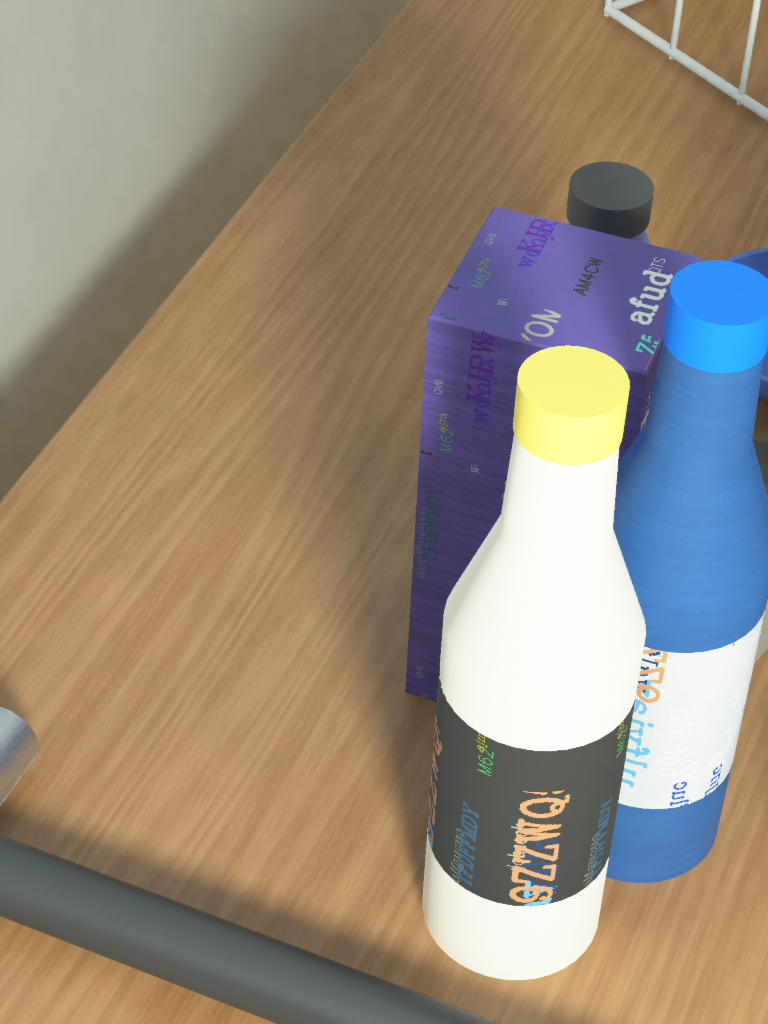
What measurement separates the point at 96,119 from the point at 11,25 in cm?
10.9

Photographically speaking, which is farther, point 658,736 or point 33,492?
point 33,492

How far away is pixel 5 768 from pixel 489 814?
0.603 feet

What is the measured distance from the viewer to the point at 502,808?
0.670m

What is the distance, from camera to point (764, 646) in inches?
32.88

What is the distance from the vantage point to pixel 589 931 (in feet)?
2.399

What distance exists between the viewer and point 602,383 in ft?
1.940

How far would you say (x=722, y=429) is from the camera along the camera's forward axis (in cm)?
63.8

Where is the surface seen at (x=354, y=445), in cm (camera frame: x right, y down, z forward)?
(-1.2, -2.8, 91.9)

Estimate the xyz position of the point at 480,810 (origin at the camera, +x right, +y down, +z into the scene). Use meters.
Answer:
(0.029, 0.091, 0.675)

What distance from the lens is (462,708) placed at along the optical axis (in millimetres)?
654

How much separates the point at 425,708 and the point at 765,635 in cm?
13.1

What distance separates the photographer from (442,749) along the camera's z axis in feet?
2.226

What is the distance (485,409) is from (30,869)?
0.211 meters

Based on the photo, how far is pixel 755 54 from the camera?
3.786 feet

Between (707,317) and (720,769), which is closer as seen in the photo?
(707,317)

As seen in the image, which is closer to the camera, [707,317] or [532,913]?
[707,317]

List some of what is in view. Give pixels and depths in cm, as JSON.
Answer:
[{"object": "bottle", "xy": [693, 569], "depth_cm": 66.0}]
